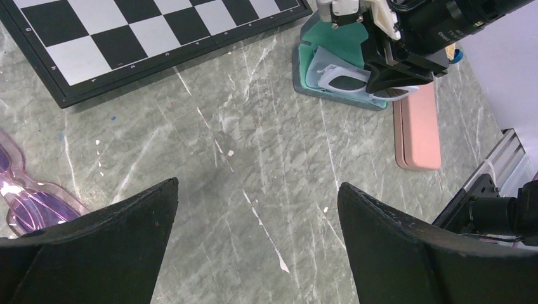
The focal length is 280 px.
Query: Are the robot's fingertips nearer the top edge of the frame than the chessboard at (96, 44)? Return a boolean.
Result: false
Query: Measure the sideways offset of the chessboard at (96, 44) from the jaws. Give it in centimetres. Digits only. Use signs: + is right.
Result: -15.0
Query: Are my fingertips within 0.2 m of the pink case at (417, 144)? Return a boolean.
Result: false
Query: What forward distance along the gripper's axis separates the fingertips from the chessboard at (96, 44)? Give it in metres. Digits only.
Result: 0.148
